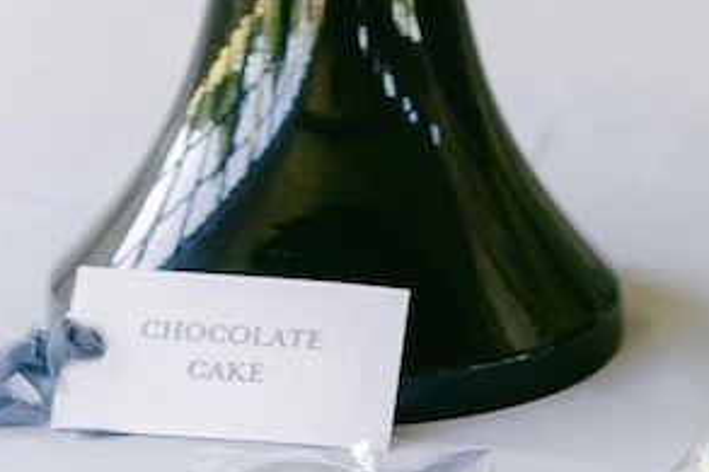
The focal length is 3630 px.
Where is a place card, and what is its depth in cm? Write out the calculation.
Position in the image: (235, 357)
Opposite edges: (68, 361), (402, 361)
Apparent size = 402 − 68 = 334 px
Actual size ≈ 9.6 cm
Distance = focal length × actual size ÷ apparent size = 3630 × 9.6 ÷ 334 = 104.3 cm
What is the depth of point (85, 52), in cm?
139.8
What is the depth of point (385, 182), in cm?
109.2
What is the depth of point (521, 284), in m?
1.088
